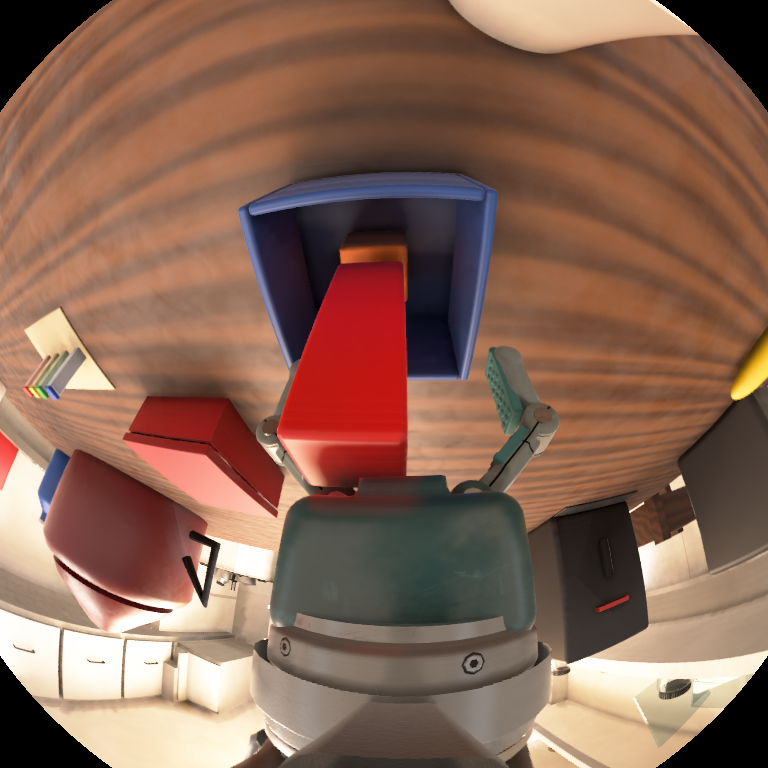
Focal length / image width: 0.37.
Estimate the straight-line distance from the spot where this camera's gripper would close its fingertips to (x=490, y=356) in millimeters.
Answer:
36

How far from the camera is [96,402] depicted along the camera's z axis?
30.5 centimetres

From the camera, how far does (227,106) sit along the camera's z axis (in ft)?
0.273

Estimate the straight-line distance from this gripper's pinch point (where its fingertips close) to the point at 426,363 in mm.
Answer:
34

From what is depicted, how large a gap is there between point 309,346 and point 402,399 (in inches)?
1.21

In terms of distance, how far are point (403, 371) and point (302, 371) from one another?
2.5 centimetres

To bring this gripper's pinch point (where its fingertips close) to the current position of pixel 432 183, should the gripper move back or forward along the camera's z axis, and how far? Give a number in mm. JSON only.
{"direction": "back", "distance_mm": 39}

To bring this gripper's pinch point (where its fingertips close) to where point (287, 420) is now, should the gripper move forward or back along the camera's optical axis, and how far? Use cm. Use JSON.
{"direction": "back", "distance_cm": 6.2}

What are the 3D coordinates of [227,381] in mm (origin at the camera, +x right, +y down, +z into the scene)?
(-153, -2, 248)

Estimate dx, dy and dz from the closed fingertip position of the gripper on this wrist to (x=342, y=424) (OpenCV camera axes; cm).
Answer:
(-1.7, 1.7, -6.3)

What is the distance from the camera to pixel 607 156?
0.089 meters

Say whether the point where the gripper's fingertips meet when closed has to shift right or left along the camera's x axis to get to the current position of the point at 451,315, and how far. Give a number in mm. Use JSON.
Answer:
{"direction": "right", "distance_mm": 32}

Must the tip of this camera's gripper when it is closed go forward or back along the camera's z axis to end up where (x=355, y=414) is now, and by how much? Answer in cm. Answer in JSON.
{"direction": "back", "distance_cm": 6.1}

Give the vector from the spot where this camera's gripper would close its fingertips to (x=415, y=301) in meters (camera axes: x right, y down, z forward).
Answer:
(0.011, -0.043, 0.053)

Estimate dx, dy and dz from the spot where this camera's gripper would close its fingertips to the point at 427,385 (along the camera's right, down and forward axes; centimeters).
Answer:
(2.8, 1.0, 12.1)

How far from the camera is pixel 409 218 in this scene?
0.133m

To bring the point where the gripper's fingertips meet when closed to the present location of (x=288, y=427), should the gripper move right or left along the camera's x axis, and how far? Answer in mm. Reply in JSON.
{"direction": "left", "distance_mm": 29}

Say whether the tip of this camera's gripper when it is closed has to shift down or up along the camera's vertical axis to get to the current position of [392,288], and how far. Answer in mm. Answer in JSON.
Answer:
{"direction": "up", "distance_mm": 24}

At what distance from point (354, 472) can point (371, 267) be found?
0.080 meters

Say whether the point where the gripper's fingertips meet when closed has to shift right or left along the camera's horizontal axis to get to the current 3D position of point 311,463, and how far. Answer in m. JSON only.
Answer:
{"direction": "left", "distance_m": 0.026}
